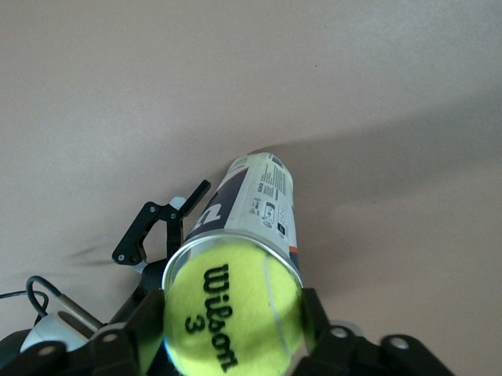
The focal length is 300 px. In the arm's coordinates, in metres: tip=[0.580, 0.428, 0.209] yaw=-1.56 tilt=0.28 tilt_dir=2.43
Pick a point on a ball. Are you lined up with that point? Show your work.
Ball: at (235, 313)
Going straight down, the gripper lands at: (232, 299)
Gap right in the picture ≈ 0.009 m
Gap up in the picture ≈ 0.019 m (measured parallel to the ground, though from here the point appears below the landing spot)
Picture right, in the arm's axes = (cos(yaw), sin(yaw)) = (cos(-1.56), sin(-1.56)) = (0.011, -1.000)
Picture up, in the arm's axes = (-sin(yaw), cos(yaw)) = (1.000, 0.011)
Move = gap right * picture right + gap up * picture up = 0.009 * (0.011, -1.000) + 0.019 * (1.000, 0.011) = (0.019, -0.009) m
Goal = tip + move = (0.580, 0.428) + (0.019, -0.009) = (0.599, 0.419) m
Length of the move = sqrt(0.019^2 + (-0.009)^2) = 0.021 m
Lined up (within 0.02 m)? 0.021 >= 0.02, so no
